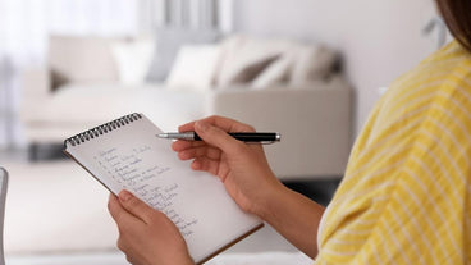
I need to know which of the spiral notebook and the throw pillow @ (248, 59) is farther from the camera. throw pillow
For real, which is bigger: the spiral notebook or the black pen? spiral notebook
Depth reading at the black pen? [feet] 5
